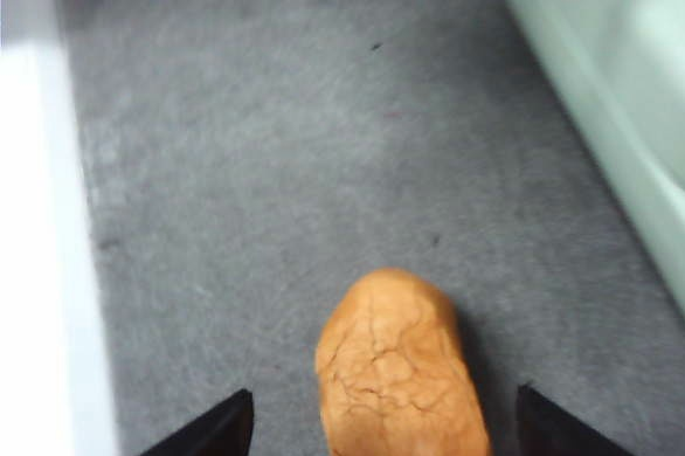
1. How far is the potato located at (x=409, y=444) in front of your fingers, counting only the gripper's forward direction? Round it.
about 2 cm
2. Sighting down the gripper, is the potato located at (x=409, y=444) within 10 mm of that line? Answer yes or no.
no
